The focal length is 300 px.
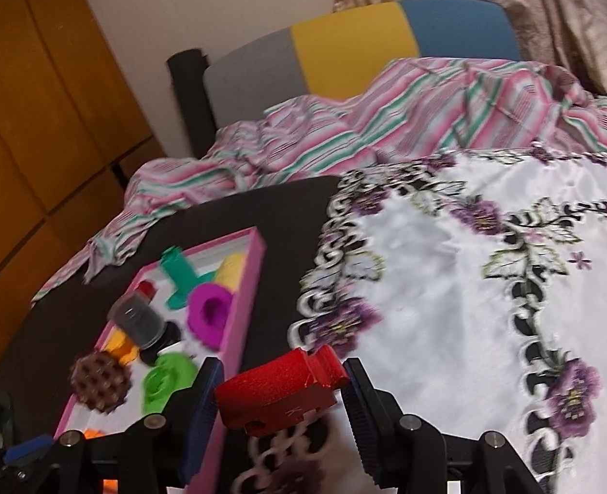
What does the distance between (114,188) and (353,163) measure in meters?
1.03

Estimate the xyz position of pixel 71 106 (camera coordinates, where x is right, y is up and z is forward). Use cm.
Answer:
(-93.6, 63.8, 85.6)

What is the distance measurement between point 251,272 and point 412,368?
7.11 inches

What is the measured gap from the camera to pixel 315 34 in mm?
792

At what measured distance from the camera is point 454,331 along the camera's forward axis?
0.621 ft

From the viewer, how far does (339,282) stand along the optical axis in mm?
267

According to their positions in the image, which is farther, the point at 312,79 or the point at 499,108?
the point at 312,79

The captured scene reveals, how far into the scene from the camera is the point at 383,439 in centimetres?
6.2

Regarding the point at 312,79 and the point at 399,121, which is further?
the point at 312,79

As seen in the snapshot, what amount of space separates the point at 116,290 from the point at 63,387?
0.20 meters

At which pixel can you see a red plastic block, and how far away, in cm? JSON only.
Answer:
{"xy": [281, 396], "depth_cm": 8.7}

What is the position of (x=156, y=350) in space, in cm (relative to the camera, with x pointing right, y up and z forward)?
(-14.0, -9.6, 24.7)

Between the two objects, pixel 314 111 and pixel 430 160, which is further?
pixel 314 111

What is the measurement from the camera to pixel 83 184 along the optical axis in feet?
3.03

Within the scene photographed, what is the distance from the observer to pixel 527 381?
13.8 cm

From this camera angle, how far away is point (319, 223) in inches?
14.67

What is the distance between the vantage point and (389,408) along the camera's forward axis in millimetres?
74

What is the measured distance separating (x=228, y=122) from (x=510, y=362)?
3.566 feet
